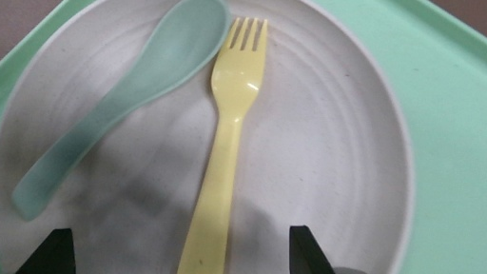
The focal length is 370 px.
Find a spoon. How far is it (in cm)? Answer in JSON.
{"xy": [125, 98], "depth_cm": 19.4}
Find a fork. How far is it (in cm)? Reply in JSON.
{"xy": [224, 154], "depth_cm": 18.3}
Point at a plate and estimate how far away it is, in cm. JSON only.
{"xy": [349, 163], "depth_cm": 18.3}
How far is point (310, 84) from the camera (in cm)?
19.5
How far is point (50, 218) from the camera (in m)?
0.182
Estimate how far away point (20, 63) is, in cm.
21.0
